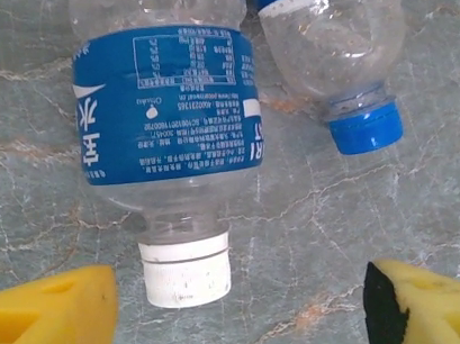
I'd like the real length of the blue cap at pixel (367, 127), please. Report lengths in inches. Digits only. 1
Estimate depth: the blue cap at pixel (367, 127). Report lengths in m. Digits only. 0.18
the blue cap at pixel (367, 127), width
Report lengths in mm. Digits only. 18
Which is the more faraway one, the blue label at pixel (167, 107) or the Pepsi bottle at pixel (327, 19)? Pepsi bottle
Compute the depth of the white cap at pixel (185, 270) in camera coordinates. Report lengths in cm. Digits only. 14
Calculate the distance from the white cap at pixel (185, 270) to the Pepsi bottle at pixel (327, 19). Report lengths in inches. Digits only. 4
